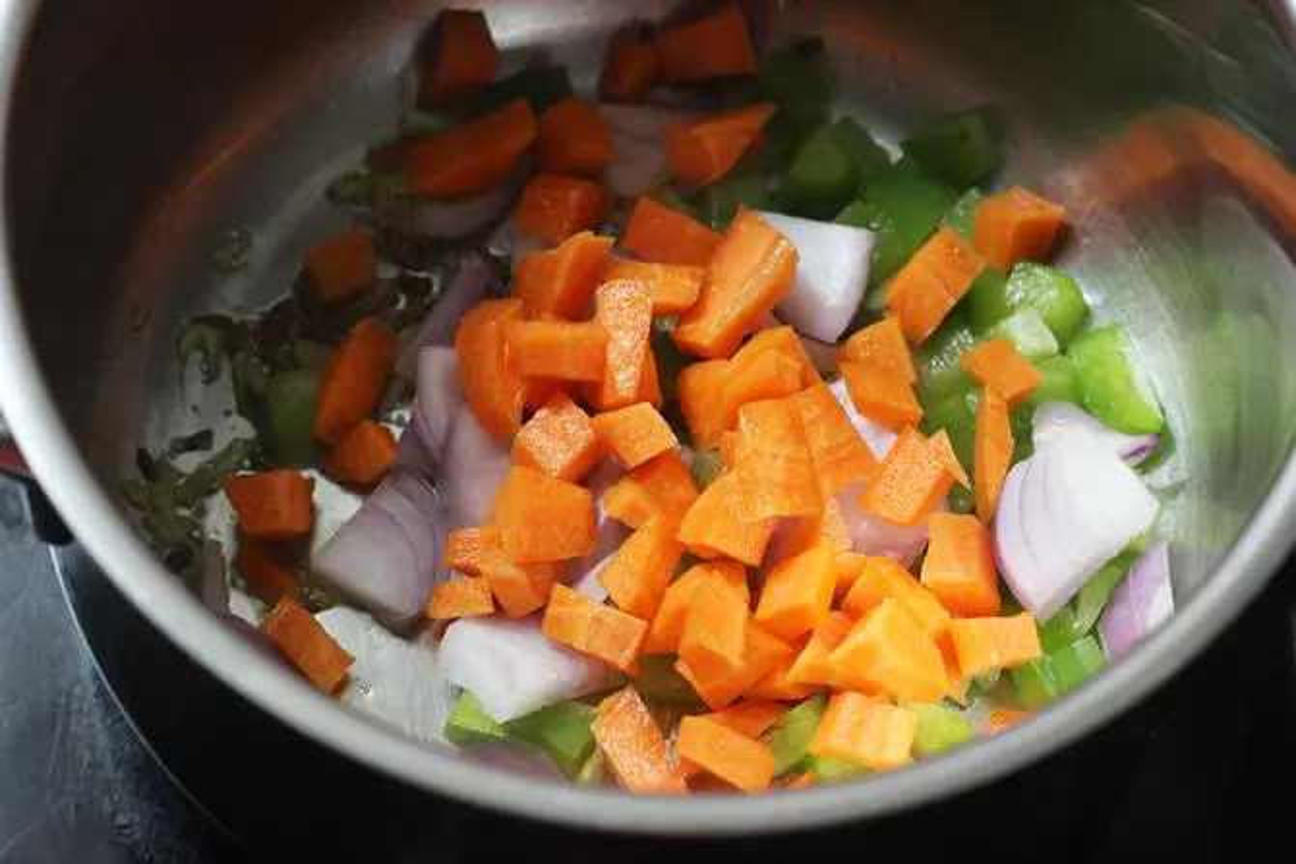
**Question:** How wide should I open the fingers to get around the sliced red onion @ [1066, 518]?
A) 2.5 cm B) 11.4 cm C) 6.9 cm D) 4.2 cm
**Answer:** A

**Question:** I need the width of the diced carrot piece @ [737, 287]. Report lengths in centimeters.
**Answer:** 1.2 cm

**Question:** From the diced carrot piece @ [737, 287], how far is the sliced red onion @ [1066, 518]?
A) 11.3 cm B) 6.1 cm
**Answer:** B

